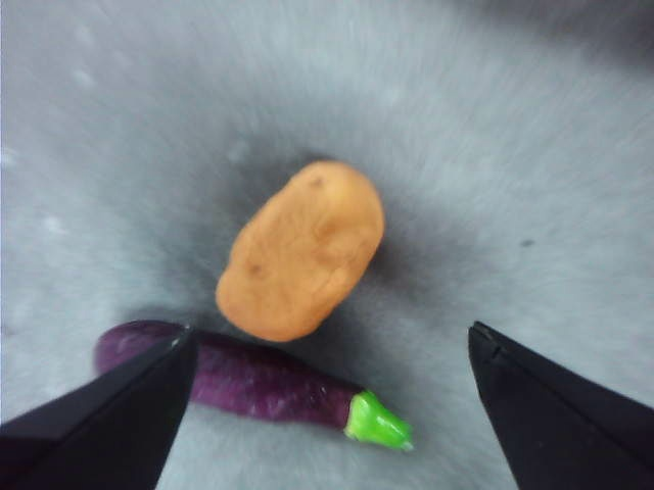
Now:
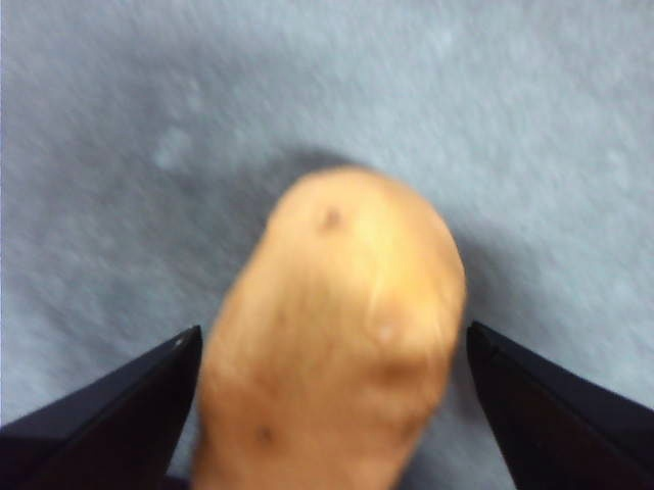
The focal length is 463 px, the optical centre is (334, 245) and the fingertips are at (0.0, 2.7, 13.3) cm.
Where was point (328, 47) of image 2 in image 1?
[330, 97]
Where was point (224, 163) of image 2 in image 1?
[266, 159]
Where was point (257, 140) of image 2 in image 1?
[286, 147]
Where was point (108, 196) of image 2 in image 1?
[200, 175]
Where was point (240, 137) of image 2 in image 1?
[277, 145]
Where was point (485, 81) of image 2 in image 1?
[415, 118]
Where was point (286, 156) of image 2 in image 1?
[301, 157]
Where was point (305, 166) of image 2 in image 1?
[312, 162]
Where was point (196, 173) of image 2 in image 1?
[250, 164]
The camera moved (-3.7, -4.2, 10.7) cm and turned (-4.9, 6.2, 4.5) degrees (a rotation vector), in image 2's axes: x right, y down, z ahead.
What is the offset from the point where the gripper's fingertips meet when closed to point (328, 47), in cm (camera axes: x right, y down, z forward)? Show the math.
Match in image 1: (330, 97)
Lens distortion: small
With the camera's turn undone = (330, 97) rotated by (4.9, -6.2, -4.5) degrees = (265, 53)
Disparity in x = 265 - 328 = -63 px
Pixels from centre = 265 - 334 = -69 px
Depth = (focal length * move right - pixels from centre * move ahead) / disparity = (463 * (-3.7) - (-69) * 10.7) / (-63) = (-1713.1 - (-738.3)) / (-63) = -974.8 / (-63) = 15.5 cm
Right of the camera = (x - centre x) * depth / focal length = (328 - 334) * 15.5 / 463 = -0.2 cm
Down from the camera = (y - centre y) * depth / focal length = (47 - 245) * 15.5 / 463 = -6.6 cm
Offset = (right, down, depth) - fingertips = (-0.2, -6.6, 15.5) - (0.0, 2.7, 13.3) = (-0.2, -9.3, 2.2) cm
Between the fingers? no
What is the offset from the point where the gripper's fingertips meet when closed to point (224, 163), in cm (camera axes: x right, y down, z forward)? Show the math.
Match in image 1: (266, 159)
Lens distortion: small
With the camera's turn undone = (266, 159) rotated by (4.9, -6.2, -4.5) degrees = (203, 123)
Disparity in y = 123 - 163 = -40 px
Pixels from centre = 123 - 245 = -122 px
Depth = (focal length * move down - pixels from centre * move ahead) / disparity = (463 * (-4.2) - (-122) * 10.7) / (-40) = (-1944.6 - (-1305.4)) / (-40) = -639.2 / (-40) = 16.0 cm
Right of the camera = (x - centre x) * depth / focal length = (224 - 334) * 16.0 / 463 = -3.8 cm
Down from the camera = (y - centre y) * depth / focal length = (163 - 245) * 16.0 / 463 = -2.8 cm
Offset = (right, down, depth) - fingertips = (-3.8, -2.8, 16.0) - (0.0, 2.7, 13.3) = (-3.8, -5.5, 2.7) cm
Between the fingers? no
